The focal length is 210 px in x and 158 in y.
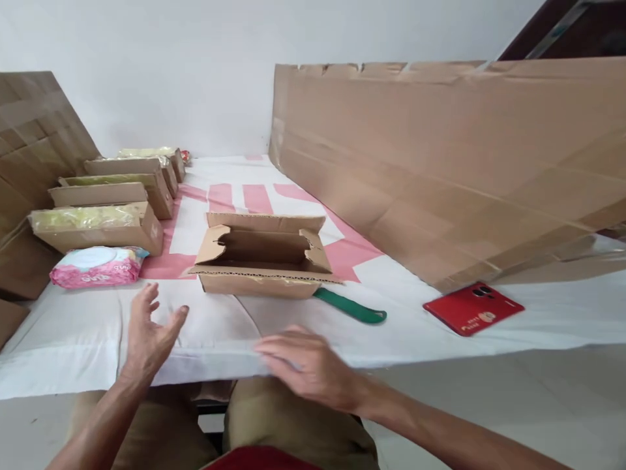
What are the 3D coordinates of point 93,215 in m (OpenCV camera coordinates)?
(-0.413, -0.051, 0.281)

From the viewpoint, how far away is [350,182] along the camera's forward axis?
604 mm

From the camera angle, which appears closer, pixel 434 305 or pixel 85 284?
pixel 85 284

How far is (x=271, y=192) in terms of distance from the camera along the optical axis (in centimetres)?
76.6

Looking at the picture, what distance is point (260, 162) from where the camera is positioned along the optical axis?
997 mm

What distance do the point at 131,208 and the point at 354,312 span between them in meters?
0.51

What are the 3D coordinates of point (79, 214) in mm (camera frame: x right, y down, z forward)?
(-438, -55, 270)

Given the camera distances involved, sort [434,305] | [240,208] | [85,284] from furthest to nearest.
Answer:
[240,208], [434,305], [85,284]

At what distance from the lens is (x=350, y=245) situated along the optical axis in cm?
60.0

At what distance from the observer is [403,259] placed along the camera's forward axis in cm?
58.3

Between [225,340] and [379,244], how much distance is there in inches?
18.32

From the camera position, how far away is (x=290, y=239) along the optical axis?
1.314ft

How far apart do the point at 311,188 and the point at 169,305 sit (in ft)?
2.07

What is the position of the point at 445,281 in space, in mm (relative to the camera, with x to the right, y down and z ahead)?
(246, 124, 541)

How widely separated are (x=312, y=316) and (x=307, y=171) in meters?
0.57

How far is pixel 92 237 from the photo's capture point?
0.29 meters

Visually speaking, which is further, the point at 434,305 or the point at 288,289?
the point at 434,305

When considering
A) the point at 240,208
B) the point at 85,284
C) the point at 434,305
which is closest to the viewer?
the point at 85,284

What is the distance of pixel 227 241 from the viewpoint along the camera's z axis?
16.03 inches

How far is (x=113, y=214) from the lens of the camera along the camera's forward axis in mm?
296

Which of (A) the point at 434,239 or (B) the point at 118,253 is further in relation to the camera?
(A) the point at 434,239

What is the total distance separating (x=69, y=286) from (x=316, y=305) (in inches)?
20.45

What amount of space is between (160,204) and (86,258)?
0.832 feet
